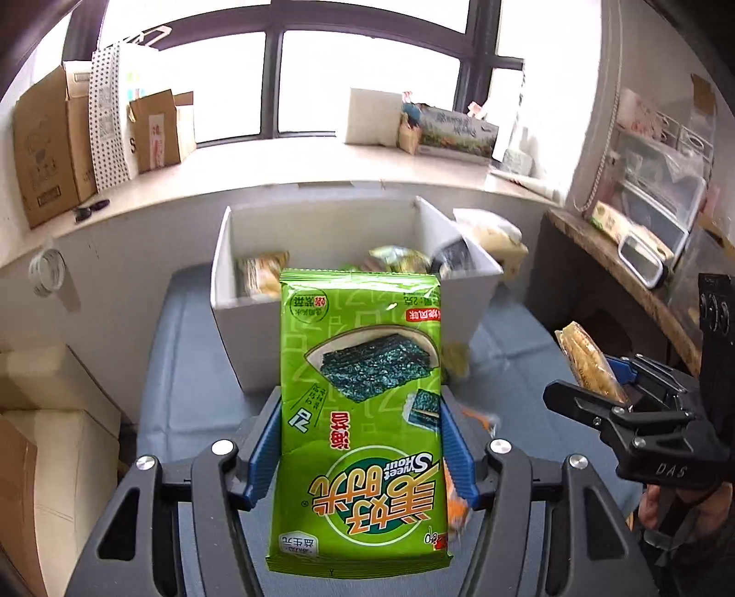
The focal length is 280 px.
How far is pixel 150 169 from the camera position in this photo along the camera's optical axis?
0.497 meters

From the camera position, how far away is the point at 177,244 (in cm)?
38.8

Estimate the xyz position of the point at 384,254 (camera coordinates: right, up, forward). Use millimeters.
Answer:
(30, 85, 370)

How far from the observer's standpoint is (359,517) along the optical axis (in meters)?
0.087

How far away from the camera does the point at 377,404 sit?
10.7 cm

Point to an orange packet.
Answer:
(460, 501)

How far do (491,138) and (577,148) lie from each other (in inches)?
12.00

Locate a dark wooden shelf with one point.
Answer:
(620, 276)

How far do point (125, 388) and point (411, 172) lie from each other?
35.13 inches

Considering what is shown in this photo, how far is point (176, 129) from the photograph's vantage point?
461mm

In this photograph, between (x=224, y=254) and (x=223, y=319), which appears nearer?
(x=223, y=319)

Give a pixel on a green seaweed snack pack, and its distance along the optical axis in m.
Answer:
(363,413), 0.105 m

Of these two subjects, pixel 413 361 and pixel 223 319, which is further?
pixel 223 319

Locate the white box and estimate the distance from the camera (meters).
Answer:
(257, 349), 0.237 meters

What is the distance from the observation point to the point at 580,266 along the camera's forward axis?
807 mm

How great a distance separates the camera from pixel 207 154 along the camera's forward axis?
0.581m

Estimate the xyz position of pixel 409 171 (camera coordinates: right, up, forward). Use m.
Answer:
(0.095, 0.299, 0.514)

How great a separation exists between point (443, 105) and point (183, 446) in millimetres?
1250

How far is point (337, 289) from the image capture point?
0.392 feet

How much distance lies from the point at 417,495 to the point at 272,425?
6.0 centimetres
